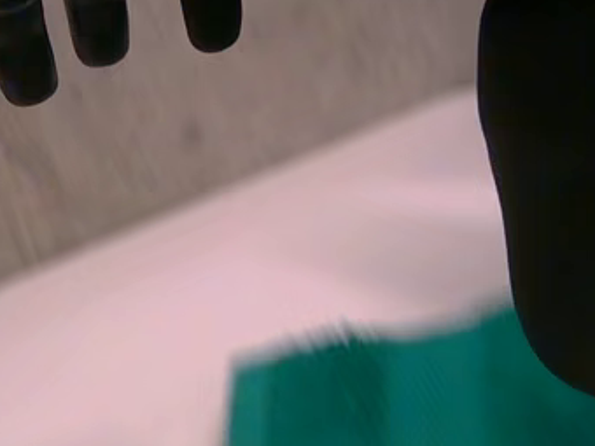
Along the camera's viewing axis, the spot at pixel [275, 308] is 43.6 centimeters out.
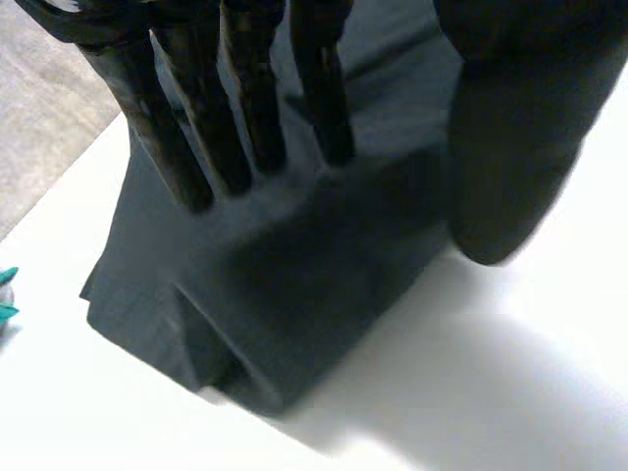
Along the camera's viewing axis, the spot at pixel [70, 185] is 57.3 centimeters out.
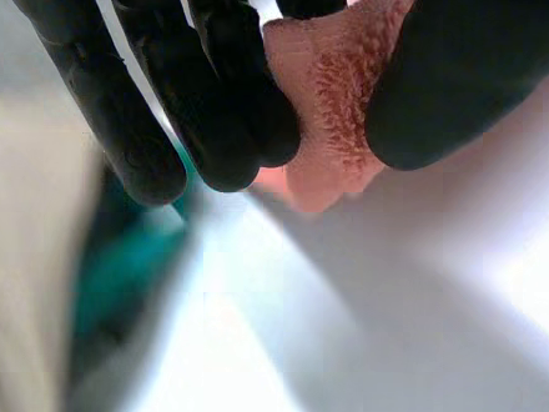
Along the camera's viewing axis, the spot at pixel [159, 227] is 36.1 centimeters out.
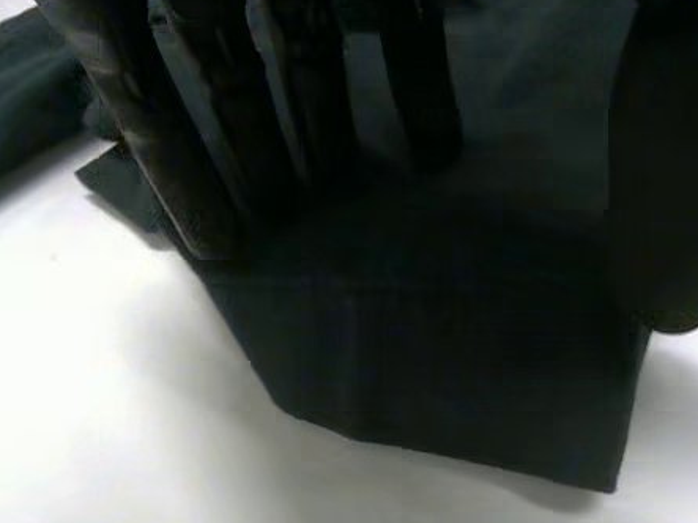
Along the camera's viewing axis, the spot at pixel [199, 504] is 19.6 centimeters out.
